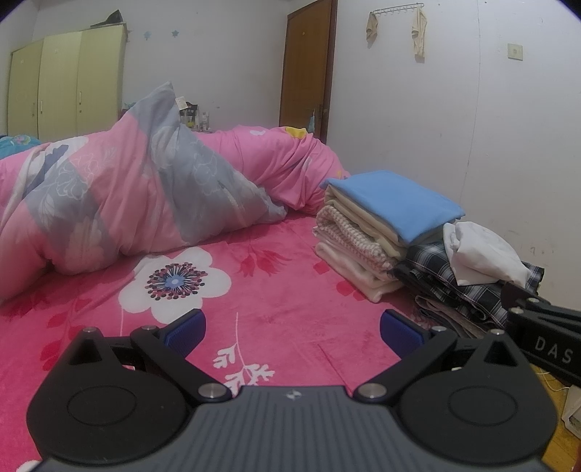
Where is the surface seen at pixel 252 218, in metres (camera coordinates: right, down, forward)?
(-0.105, -0.077, 0.718)

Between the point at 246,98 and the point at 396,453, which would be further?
the point at 246,98

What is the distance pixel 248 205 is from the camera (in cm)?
67.5

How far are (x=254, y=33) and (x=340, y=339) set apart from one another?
2985 mm

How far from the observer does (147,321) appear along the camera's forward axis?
0.42m

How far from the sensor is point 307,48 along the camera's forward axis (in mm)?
2033

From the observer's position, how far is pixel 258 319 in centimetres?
46.0

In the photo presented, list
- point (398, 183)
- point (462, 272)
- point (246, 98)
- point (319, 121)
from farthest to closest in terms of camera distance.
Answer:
point (246, 98) > point (319, 121) > point (398, 183) > point (462, 272)

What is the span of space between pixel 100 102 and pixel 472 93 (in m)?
2.51

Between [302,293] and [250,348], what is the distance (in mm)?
172

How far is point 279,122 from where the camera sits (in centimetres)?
276.5

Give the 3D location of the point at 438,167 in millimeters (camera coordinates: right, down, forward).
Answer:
(817, -446, 1305)

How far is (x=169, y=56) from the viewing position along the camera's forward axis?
1899mm

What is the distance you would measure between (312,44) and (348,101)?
0.79 meters

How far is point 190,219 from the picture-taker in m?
0.62

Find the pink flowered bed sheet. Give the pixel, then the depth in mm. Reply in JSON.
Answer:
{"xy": [254, 298], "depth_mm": 513}

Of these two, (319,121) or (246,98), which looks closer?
(319,121)

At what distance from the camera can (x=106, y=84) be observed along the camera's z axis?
1.45m
